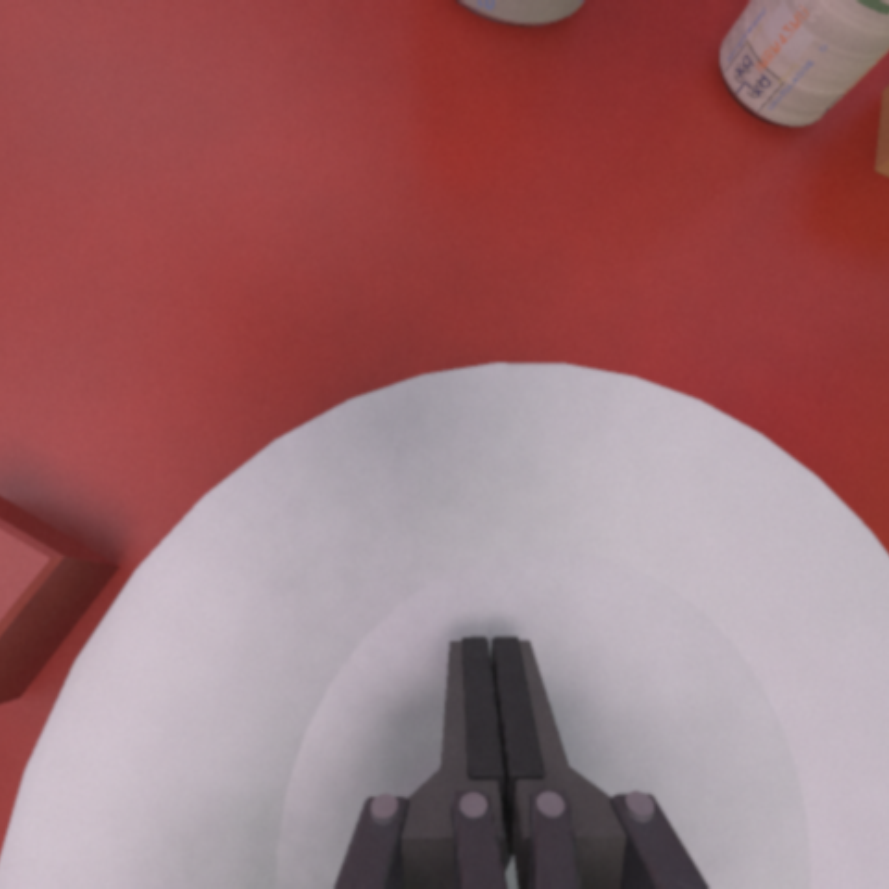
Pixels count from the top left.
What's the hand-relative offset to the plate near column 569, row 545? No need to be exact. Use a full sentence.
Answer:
Your fingertips get to the plate if you move the hand 3 cm to the right, 2 cm up and 3 cm forward.
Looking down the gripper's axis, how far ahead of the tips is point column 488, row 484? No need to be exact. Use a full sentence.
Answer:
Along the gripper's pointing direction, point column 488, row 484 lies ahead of the fingertips by 3 cm.
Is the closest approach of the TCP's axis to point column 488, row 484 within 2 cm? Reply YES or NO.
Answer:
NO.
